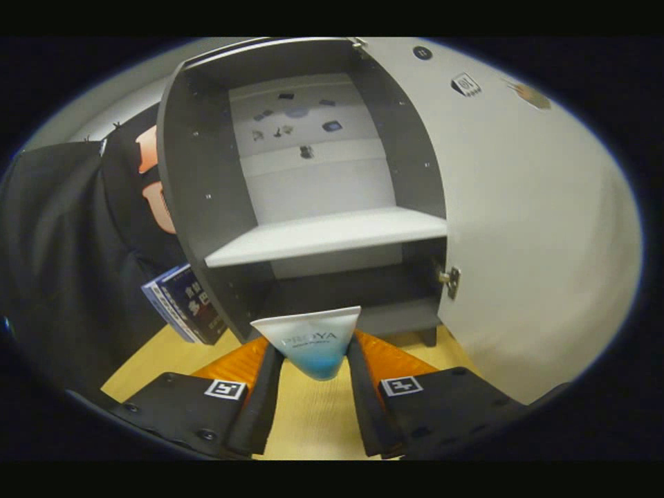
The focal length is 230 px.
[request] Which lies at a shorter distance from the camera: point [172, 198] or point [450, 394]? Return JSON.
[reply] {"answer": "point [450, 394]"}
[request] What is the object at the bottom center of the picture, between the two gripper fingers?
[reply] A white and blue tube
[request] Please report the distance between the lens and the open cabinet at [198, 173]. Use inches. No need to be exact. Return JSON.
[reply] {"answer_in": 14}
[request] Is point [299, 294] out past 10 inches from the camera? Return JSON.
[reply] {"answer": true}
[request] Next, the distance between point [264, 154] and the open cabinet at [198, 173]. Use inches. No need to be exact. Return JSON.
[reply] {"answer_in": 10}
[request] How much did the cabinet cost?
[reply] The photo doesn't show the cabinet's price, so I can't tell.
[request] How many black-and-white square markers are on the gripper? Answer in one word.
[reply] Two
